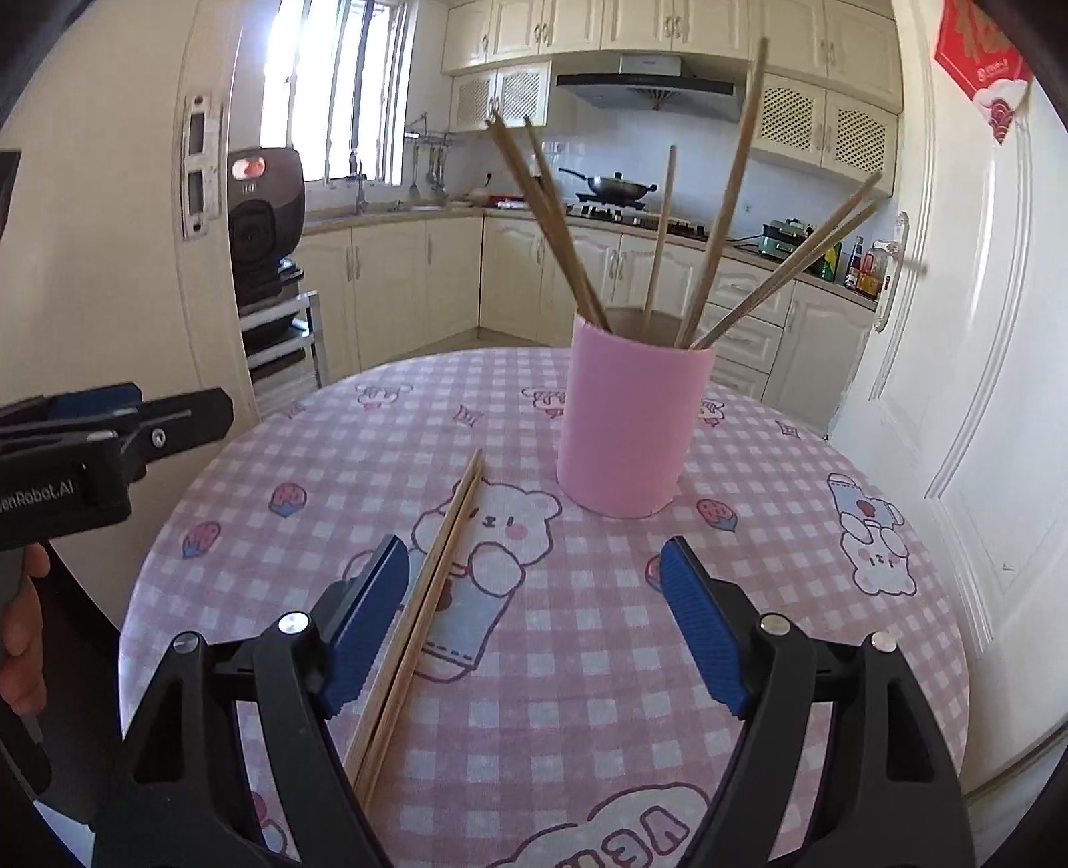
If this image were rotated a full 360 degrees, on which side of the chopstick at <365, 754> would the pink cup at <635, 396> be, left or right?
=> right
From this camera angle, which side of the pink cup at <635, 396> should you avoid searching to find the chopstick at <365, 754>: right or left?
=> right
